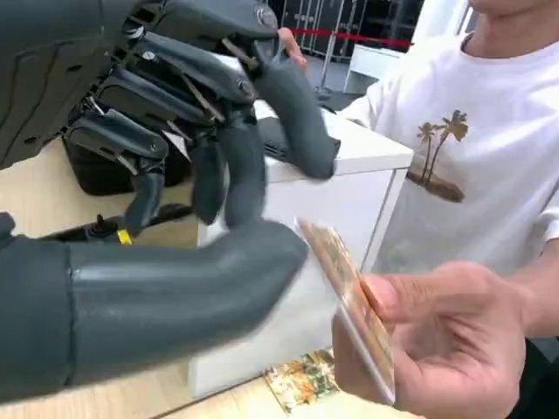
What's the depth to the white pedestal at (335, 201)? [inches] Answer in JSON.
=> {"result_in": 11.3}
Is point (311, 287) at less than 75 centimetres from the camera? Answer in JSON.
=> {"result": true}
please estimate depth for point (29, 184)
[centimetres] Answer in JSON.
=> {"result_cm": 60.2}
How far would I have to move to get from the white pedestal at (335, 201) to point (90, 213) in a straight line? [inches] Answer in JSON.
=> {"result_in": 16.9}
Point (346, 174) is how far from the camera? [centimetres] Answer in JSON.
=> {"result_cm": 27.7}
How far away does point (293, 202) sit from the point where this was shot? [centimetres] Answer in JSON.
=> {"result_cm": 26.5}
